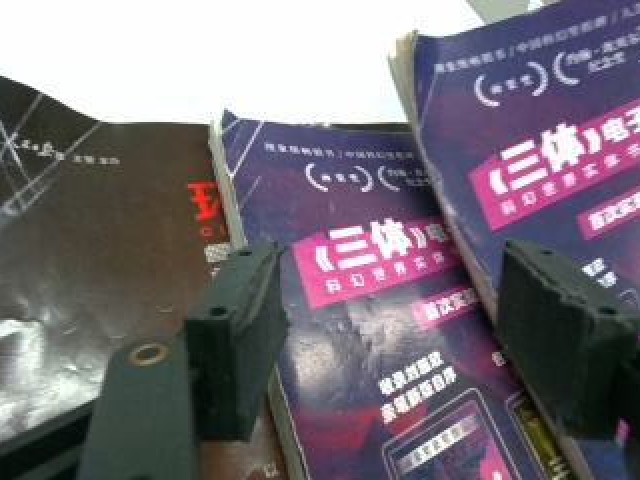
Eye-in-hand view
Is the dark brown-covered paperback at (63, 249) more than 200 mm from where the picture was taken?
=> No.
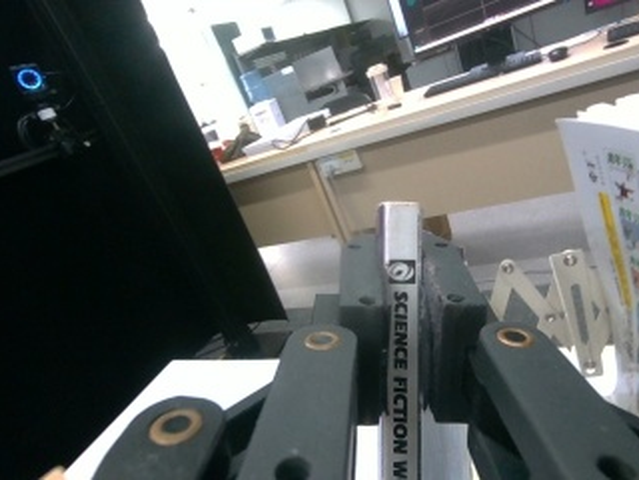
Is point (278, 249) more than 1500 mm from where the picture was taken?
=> Yes.
